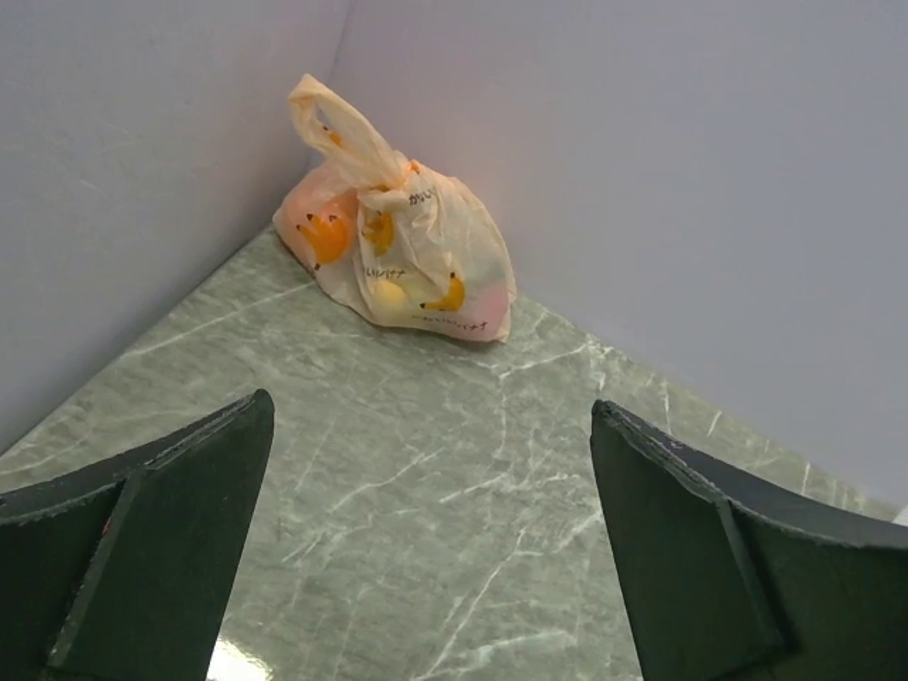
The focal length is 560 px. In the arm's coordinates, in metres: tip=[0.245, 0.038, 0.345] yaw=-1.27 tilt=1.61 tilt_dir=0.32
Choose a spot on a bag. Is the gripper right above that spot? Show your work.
Bag: at (395, 240)
Spot straight below the gripper: (249, 665)
Error right in the picture ≈ 0.037 m
Error up in the picture ≈ 0.354 m
Picture right, in the arm's axes = (cos(yaw), sin(yaw)) = (cos(-1.27), sin(-1.27)) = (0.296, -0.955)
Picture up, in the arm's axes = (-sin(yaw), cos(yaw)) = (0.955, 0.296)
Move = error right * picture right + error up * picture up = 0.037 * (0.296, -0.955) + 0.354 * (0.955, 0.296) = (0.349, 0.069) m
Goal = tip + move = (0.245, 0.038) + (0.349, 0.069) = (0.594, 0.107) m
Length of the move = sqrt(0.349^2 + 0.069^2) = 0.356 m
Lined up (within 0.02 m)? 0.356 >= 0.02, so no
